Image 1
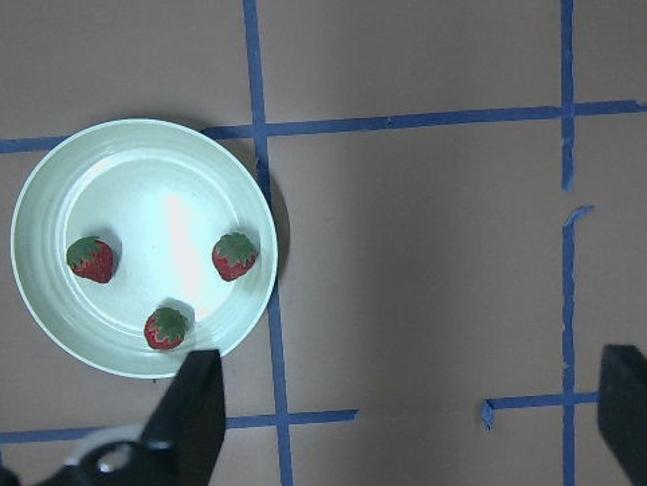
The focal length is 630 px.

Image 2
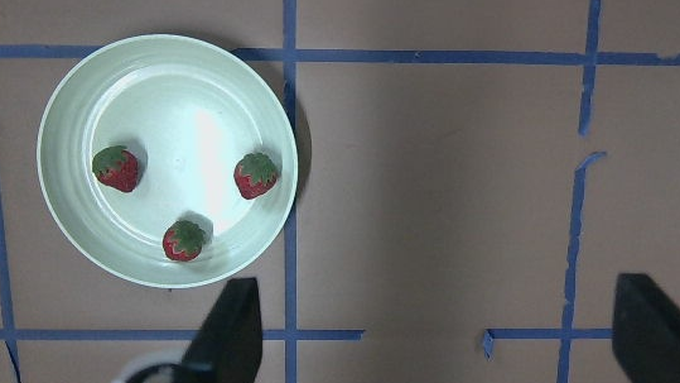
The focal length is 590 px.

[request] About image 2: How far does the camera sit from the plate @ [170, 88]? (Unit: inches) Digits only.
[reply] 18.1
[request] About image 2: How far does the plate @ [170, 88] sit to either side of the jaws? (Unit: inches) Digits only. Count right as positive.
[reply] -7.6
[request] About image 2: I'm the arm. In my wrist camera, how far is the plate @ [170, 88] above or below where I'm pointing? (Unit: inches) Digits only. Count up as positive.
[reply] 0.8
